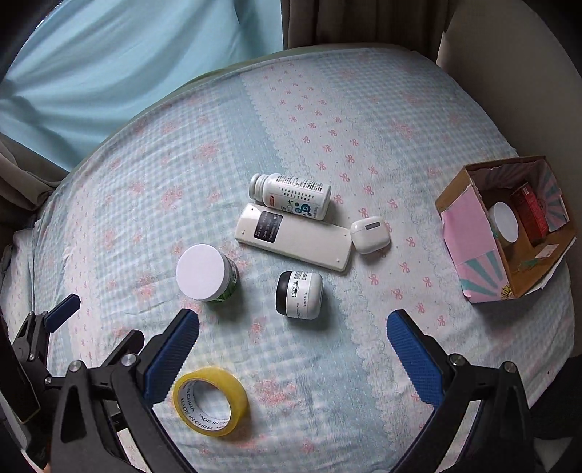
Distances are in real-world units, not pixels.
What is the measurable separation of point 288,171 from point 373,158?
140 mm

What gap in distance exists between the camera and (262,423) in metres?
0.233

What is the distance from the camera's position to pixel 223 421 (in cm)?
23.1

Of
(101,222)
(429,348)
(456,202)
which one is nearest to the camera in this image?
(429,348)

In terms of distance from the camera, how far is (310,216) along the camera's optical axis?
0.287 metres

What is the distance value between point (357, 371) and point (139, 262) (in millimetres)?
375

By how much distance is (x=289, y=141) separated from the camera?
0.346 meters

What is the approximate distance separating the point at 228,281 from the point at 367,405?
244 millimetres

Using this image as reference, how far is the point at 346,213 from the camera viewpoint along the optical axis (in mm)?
305

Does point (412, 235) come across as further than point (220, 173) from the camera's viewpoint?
No

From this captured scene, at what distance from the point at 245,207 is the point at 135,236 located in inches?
8.72

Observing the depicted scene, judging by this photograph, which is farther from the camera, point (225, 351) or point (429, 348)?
point (225, 351)

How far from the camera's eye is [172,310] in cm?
29.3

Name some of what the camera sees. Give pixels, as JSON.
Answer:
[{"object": "curtain", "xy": [109, 73]}]

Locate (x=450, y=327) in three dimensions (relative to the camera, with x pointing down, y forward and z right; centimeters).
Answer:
(11.1, 24.1, 22.3)

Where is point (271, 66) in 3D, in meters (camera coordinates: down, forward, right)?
(-0.450, 0.414, -0.050)

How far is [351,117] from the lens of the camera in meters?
0.348

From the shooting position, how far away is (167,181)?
356 mm
